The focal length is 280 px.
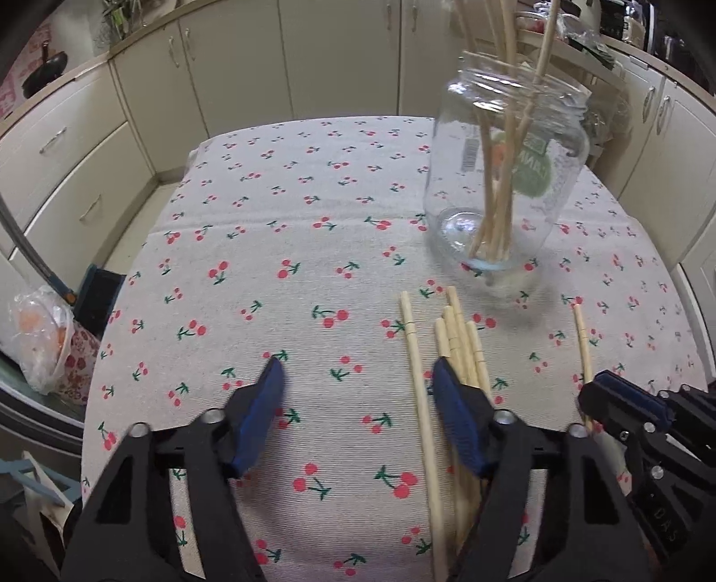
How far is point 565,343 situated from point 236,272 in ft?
0.676

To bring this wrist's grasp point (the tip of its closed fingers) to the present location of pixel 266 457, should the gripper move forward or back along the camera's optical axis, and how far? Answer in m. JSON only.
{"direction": "back", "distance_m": 0.030}

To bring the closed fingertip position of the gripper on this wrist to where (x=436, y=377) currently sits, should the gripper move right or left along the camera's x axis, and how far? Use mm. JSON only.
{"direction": "right", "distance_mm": 35}

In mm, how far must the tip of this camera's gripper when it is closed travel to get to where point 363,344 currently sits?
10

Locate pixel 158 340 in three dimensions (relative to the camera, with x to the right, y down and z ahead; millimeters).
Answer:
(-118, 29, 132)

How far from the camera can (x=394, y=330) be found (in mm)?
138

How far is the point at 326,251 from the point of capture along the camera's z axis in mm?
169

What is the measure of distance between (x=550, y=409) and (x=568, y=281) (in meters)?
0.095

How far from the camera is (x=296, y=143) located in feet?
0.842

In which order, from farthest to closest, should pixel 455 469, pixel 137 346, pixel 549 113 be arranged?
pixel 137 346
pixel 455 469
pixel 549 113

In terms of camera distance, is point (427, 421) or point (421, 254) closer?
point (427, 421)

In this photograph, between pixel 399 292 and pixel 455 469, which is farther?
pixel 399 292

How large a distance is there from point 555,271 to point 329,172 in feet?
0.644

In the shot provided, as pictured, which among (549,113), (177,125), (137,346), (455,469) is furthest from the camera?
(177,125)

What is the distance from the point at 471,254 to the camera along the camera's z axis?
153 millimetres

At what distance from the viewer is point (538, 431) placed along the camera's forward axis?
6.8 cm

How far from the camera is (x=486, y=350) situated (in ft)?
0.423

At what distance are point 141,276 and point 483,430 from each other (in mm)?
224

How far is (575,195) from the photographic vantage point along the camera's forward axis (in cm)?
20.9

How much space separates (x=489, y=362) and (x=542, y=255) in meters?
0.099

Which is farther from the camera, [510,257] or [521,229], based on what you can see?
[510,257]

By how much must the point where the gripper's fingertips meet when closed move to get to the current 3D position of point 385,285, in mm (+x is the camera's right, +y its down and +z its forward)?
(17, -38, 24)

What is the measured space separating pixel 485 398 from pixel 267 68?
1.033m

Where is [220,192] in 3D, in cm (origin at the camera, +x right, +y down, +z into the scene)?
(-12.0, -8.8, 21.2)

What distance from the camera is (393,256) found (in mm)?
166

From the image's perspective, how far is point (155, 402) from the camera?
0.362 feet

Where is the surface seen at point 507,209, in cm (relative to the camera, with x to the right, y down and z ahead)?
(7.8, -4.2, 12.3)
